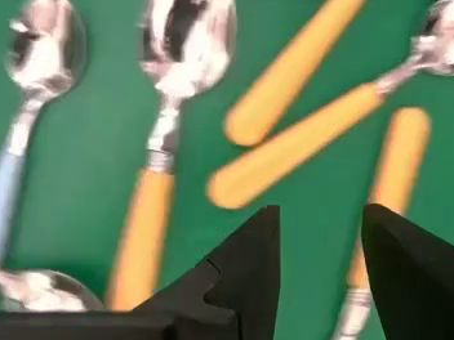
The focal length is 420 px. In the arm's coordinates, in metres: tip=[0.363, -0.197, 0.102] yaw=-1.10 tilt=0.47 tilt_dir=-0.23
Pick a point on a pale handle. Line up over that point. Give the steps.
Pale handle: pixel (256, 112)
Spot straight below the gripper: (242, 194)
Error right in the picture: about 0.007 m
Error up in the picture: about 0.039 m
Picture right, in the arm's axes = (cos(yaw), sin(yaw)) = (cos(-1.10), sin(-1.10)) = (0.454, -0.891)
Picture up, in the arm's axes = (-sin(yaw), cos(yaw)) = (0.891, 0.454)
Move = error right * picture right + error up * picture up = 0.007 * (0.454, -0.891) + 0.039 * (0.891, 0.454) = (0.038, 0.011) m
New position = tip + move = (0.363, -0.197) + (0.038, 0.011) = (0.401, -0.186) m
Length of the move = sqrt(0.038^2 + 0.011^2) = 0.040 m
Lined up before moving (within 0.02 m)? 0.040 >= 0.02, so no
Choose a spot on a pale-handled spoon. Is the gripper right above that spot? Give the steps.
Pale-handled spoon: pixel (47, 54)
Spot straight below the gripper: (242, 194)
Error right in the picture: about -0.083 m
Error up in the picture: about 0.061 m
Picture right, in the arm's axes = (cos(yaw), sin(yaw)) = (cos(-1.10), sin(-1.10)) = (0.454, -0.891)
Picture up, in the arm's axes = (-sin(yaw), cos(yaw)) = (0.891, 0.454)
Move = error right * picture right + error up * picture up = -0.083 * (0.454, -0.891) + 0.061 * (0.891, 0.454) = (0.017, 0.102) m
New position = tip + move = (0.363, -0.197) + (0.017, 0.102) = (0.380, -0.095) m
Length of the move = sqrt(0.017^2 + 0.102^2) = 0.103 m
Lined up (within 0.02 m)? 0.103 >= 0.02, so no
